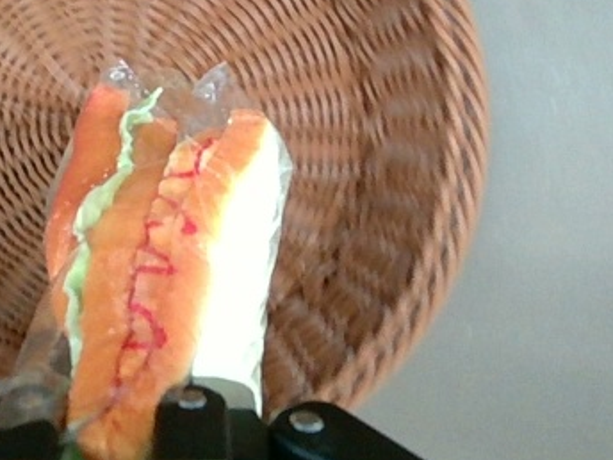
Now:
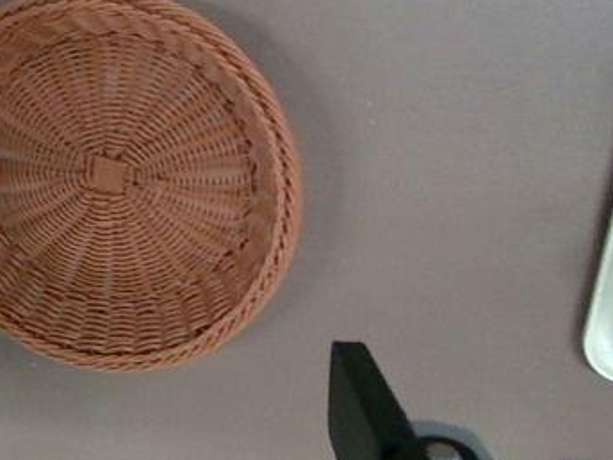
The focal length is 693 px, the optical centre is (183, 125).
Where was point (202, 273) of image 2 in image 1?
hidden
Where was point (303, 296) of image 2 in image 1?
[394, 380]
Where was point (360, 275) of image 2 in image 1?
[491, 354]
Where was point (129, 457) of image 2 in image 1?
out of view
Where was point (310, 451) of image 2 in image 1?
out of view
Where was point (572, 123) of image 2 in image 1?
out of view
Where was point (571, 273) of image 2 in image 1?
out of view
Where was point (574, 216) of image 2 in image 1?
out of view
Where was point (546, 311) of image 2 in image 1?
out of view
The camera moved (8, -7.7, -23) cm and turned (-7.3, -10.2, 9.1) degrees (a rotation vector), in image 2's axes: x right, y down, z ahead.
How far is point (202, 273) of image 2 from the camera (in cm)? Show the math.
Same point in image 1: hidden, so can't triangulate
Depth ≈ 54.4 cm
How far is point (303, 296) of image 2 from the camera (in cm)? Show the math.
Same point in image 1: (394, 380)
Lens distortion: small
With the camera's turn undone = (394, 380) rotated by (7.3, 10.2, -9.1) degrees = (561, 252)
Shift in x = 561 - 303 = 258 px
Pixels from centre = 561 - 183 = 378 px
Depth = (focal length * move right - pixels from centre * move ahead) / shift = (693 * 8 - 378 * (-23)) / 258 = (5544 - (-8694)) / 258 = 14238 / 258 = 55.2 cm
